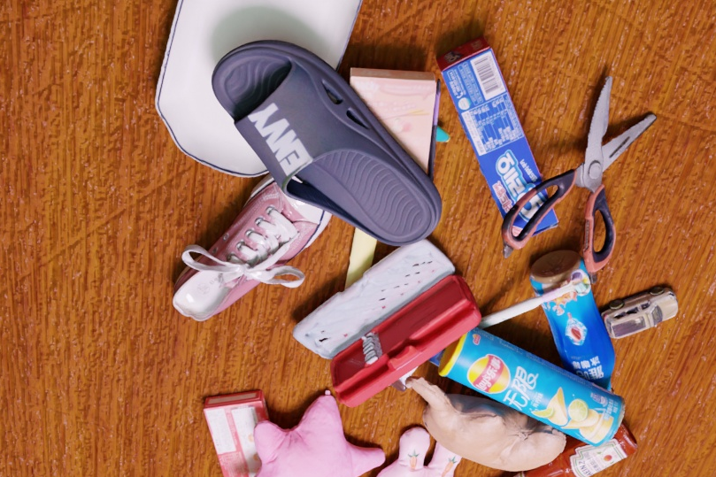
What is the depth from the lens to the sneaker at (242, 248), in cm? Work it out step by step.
Edge pixels: (185, 316), (310, 206)
Physical size across the view ≈ 18.2 cm
Apparent size = √((310 − 185)² + (316 − 206)²) = 167 px
Focal length ≈ 810 px
Distance = focal length × physical size ÷ apparent size = 810 × 18.2 ÷ 167 = 88.3 cm
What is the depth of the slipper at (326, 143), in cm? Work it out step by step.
Edge pixels: (239, 46), (412, 243)
Physical size across the view ≈ 25.4 cm
Apparent size = √((412 − 239)² + (243 − 46)²) = 262 px
Distance = focal length × physical size ÷ apparent size = 810 × 25.4 ÷ 262 = 78.5 cm
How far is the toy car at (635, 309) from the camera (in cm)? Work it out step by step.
Edge pixels: (604, 323), (677, 299)
Physical size across the view ≈ 9.2 cm
Apparent size = √((677 − 604)² + (323 − 299)²) = 77 px
Distance = focal length × physical size ÷ apparent size = 810 × 9.2 ÷ 77 = 96.8 cm
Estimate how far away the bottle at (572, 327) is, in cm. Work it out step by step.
Edge pixels: (549, 252), (603, 388)
Physical size across the view ≈ 17.5 cm
Apparent size = √((603 − 549)² + (388 − 252)²) = 146 px
Distance = focal length × physical size ÷ apparent size = 810 × 17.5 ÷ 146 = 97.1 cm
